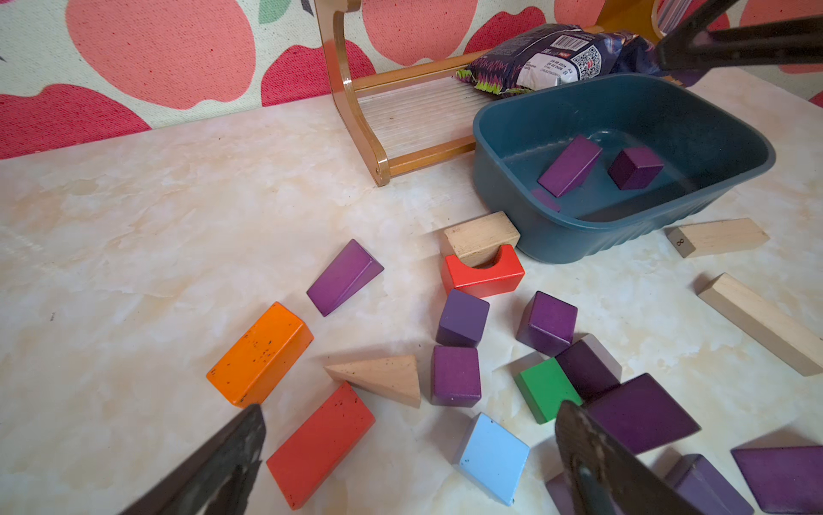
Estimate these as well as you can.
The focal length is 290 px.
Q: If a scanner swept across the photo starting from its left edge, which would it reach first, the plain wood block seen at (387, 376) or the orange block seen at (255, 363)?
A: the orange block
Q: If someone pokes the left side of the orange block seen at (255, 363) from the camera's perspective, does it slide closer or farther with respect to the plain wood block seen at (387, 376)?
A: closer
